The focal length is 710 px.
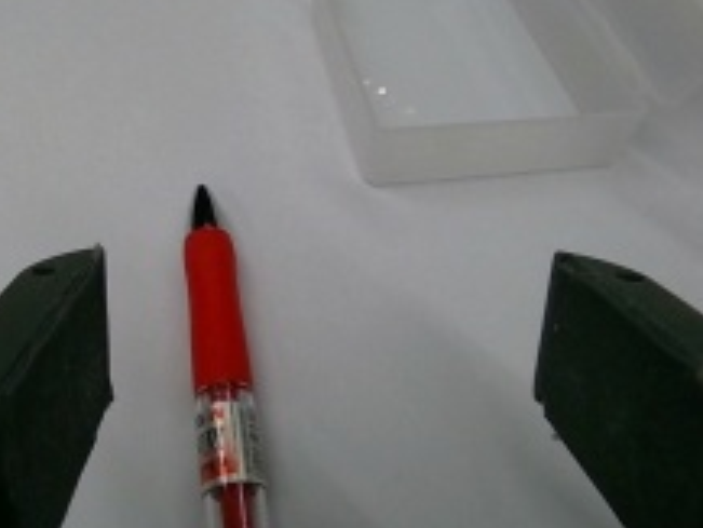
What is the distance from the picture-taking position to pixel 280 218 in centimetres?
17.3

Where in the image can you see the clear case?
(477, 50)

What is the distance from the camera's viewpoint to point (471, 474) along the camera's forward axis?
14.5cm

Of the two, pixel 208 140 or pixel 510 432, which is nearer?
pixel 510 432

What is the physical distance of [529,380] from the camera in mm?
159

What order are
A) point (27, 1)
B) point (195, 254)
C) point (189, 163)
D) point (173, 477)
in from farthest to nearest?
point (27, 1), point (189, 163), point (195, 254), point (173, 477)

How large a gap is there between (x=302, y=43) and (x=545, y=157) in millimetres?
79

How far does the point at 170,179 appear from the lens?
0.576 ft

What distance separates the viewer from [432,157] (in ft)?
0.599

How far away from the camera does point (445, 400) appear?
0.501ft

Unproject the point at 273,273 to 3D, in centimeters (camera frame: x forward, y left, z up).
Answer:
(16.4, 1.9, -0.2)

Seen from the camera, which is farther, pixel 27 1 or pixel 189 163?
pixel 27 1

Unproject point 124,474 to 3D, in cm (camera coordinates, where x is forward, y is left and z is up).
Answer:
(13.3, 4.4, -4.1)

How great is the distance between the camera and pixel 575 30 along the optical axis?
231 mm

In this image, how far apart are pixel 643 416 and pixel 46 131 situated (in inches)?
6.22

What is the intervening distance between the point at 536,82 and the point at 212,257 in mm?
118

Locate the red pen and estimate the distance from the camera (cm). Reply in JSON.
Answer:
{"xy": [218, 354], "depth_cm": 14.2}

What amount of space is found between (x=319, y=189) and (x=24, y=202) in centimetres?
7.4

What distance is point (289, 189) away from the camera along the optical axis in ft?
0.588
